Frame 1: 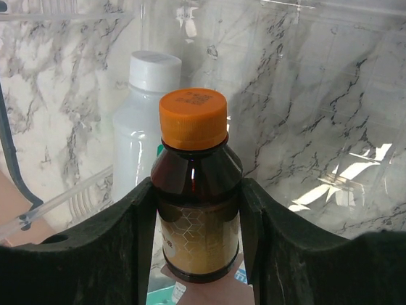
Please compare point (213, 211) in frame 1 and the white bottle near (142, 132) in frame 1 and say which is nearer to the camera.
Point (213, 211) in frame 1 is closer to the camera.
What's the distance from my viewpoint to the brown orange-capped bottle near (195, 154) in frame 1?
Estimated at 4.6 inches.
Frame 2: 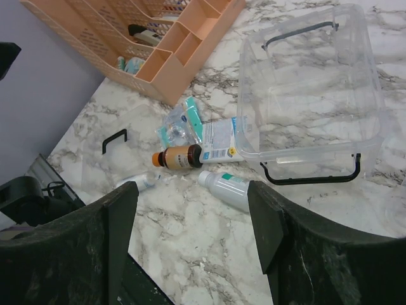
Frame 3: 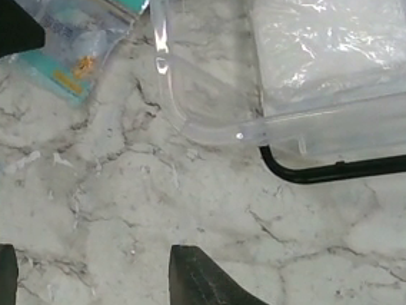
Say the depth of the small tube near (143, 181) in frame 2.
Around 19.4 inches.
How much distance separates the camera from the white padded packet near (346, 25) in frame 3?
It's 12.0 inches away.
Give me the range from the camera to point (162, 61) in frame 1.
It's about 6.0 inches away.
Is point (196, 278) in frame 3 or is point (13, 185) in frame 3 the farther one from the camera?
Point (13, 185) in frame 3 is the farther one.
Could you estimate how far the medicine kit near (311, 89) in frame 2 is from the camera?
The camera is 17.3 inches from the medicine kit near (311, 89) in frame 2.
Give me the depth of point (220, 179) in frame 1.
The depth is 4.9 inches.
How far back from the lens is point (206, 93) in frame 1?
I'd say 4.9 inches.
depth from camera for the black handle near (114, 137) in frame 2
Roughly 23.7 inches from the viewpoint.
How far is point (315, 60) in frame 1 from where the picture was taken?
Roughly 5.8 inches.
